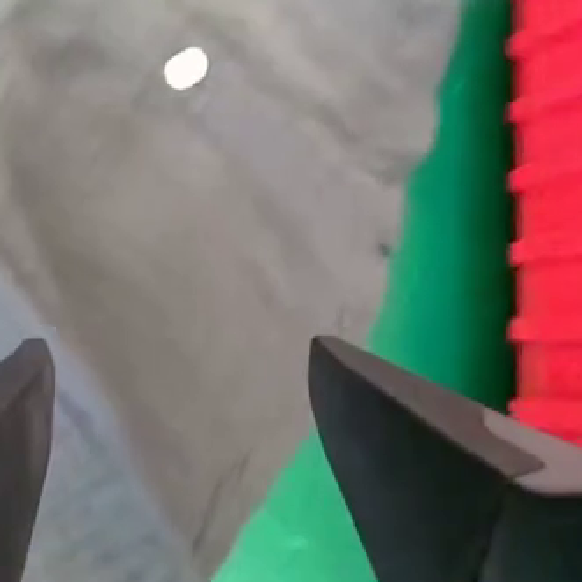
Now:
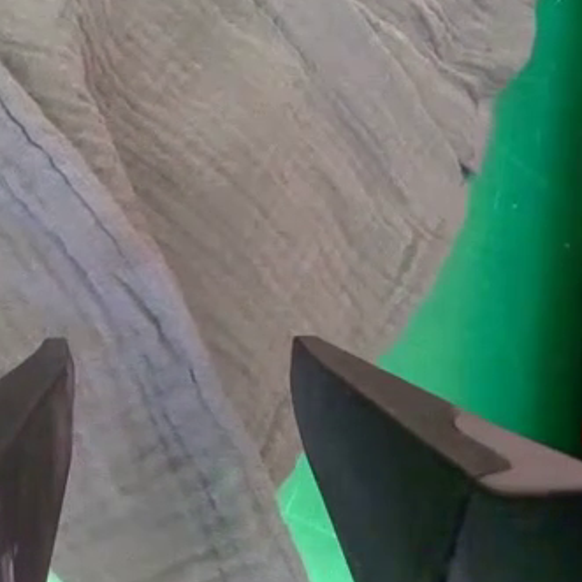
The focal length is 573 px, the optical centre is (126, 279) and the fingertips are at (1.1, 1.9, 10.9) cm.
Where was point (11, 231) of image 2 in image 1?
out of view
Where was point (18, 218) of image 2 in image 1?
out of view
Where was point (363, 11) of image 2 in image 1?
[279, 109]
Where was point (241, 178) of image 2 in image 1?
[168, 269]
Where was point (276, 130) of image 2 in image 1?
[202, 221]
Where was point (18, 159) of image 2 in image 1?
out of view
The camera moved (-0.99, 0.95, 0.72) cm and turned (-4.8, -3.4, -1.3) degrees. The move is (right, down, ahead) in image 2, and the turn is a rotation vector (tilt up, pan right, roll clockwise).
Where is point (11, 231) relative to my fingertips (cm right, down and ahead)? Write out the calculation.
Same point in image 1: out of view, so can't triangulate
Depth by eye ≈ 13.1 cm
Right of the camera = (x - centre x) * depth / focal length = (11 - 126) * 13.1 / 573 = -2.6 cm
Down from the camera = (y - centre y) * depth / focal length = (231 - 279) * 13.1 / 573 = -1.1 cm
From the fingertips = (right, down, depth) - fingertips = (-2.6, -1.1, 13.1) - (1.1, 1.9, 10.9) = (-3.7, -3.0, 2.2) cm
Would the fingertips close on that exact spot? no
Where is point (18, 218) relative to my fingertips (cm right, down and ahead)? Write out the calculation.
Same point in image 1: out of view, so can't triangulate
Depth by eye ≈ 13.0 cm
Right of the camera = (x - centre x) * depth / focal length = (18 - 126) * 13.0 / 573 = -2.5 cm
Down from the camera = (y - centre y) * depth / focal length = (218 - 279) * 13.0 / 573 = -1.4 cm
From the fingertips = (right, down, depth) - fingertips = (-2.5, -1.4, 13.0) - (1.1, 1.9, 10.9) = (-3.6, -3.3, 2.1) cm
Would the fingertips close on that exact spot? no
